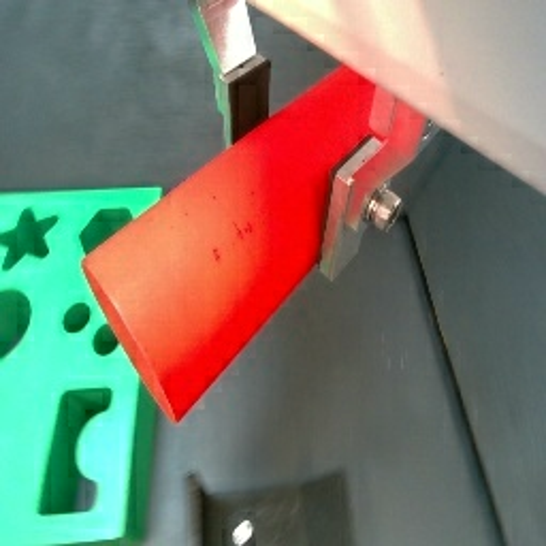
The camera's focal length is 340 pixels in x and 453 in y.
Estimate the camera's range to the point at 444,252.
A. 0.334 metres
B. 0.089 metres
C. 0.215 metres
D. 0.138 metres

A

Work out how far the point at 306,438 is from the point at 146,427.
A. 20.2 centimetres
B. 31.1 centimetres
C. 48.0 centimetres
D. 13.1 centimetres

D

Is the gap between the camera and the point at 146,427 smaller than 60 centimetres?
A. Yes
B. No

A

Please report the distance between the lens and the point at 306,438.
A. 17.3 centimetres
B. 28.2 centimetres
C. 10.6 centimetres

B

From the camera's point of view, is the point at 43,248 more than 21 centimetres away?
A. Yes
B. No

A

